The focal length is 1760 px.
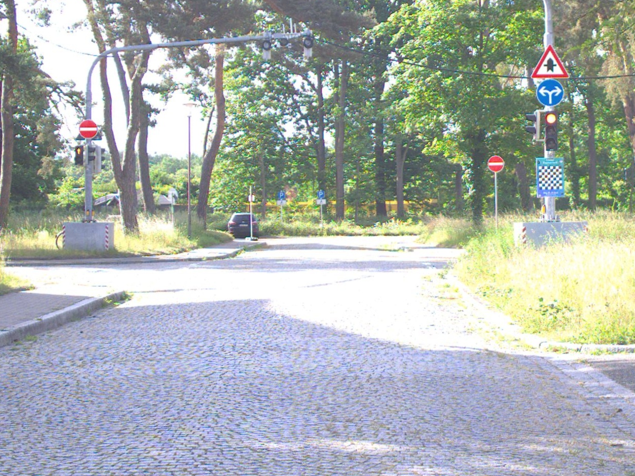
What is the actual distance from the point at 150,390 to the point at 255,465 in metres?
4.30

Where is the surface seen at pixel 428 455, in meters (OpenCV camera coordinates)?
(0.68, 1.33, 10.75)

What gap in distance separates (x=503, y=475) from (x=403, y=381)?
505cm

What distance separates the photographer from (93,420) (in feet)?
40.8

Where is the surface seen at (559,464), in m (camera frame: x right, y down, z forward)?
(1.46, 1.36, 10.55)

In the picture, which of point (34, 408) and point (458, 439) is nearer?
point (458, 439)

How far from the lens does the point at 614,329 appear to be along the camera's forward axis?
1925cm

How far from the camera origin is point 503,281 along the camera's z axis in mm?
29220

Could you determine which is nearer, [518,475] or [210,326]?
[518,475]

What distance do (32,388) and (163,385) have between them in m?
1.12

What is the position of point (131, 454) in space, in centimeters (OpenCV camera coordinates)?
(-113, 131, 1070)

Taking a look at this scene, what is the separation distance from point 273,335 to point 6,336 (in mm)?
3045

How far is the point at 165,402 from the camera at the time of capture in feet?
44.9

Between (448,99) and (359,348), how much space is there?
5079 centimetres

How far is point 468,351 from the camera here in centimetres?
1832

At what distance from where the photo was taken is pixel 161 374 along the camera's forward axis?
15.8 m

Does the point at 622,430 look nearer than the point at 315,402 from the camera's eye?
Yes

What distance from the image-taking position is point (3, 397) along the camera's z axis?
1439cm

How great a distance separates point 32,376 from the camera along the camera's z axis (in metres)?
16.1

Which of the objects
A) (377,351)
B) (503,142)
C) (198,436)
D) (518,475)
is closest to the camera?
(518,475)

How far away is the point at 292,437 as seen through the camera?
452 inches

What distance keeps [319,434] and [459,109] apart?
178 ft

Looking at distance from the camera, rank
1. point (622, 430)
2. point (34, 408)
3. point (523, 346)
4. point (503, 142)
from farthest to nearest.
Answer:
point (503, 142), point (523, 346), point (34, 408), point (622, 430)
